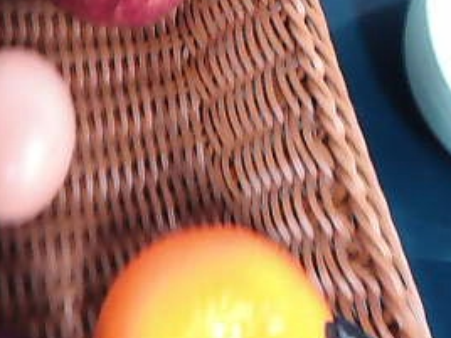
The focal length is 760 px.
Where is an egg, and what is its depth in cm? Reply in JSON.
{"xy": [9, 128], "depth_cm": 25.1}
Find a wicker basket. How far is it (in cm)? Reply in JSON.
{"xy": [217, 118], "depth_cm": 30.4}
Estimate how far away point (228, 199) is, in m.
0.300
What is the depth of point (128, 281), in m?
0.240
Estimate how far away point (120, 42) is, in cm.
31.5
